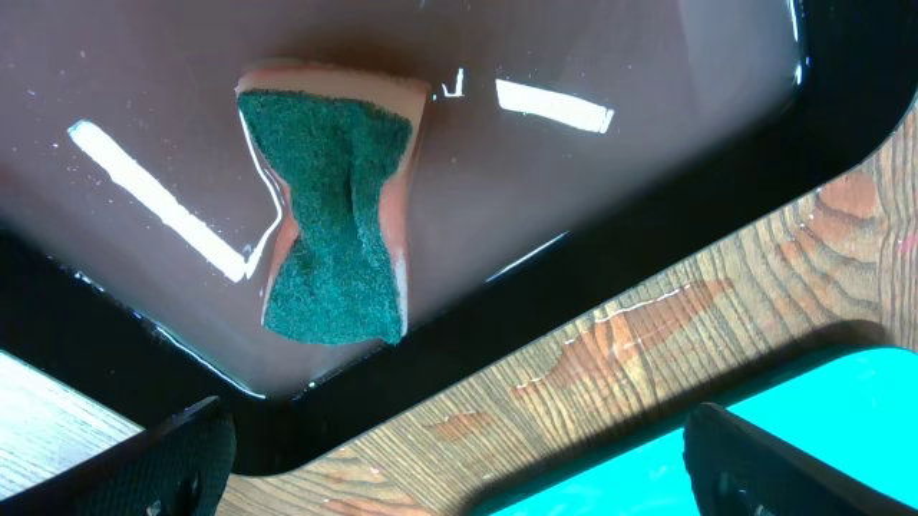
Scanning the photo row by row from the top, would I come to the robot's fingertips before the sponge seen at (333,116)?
no
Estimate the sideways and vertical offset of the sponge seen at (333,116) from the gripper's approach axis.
left: 32 mm, then up: 52 mm
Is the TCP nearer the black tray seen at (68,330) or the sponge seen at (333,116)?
the sponge
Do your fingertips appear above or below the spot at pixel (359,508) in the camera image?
above
